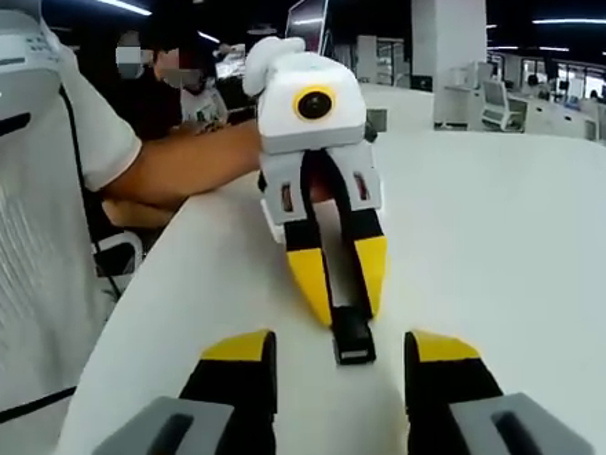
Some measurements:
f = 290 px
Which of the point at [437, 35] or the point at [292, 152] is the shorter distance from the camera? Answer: The point at [292, 152]
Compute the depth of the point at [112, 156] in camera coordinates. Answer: 12.2 inches
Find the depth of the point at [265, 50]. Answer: 7.2 inches
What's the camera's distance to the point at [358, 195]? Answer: 7.9 inches
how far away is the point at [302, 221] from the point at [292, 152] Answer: 2.2 inches
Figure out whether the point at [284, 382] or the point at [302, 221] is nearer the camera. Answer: The point at [284, 382]
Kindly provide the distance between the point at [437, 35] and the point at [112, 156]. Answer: 200.1 inches
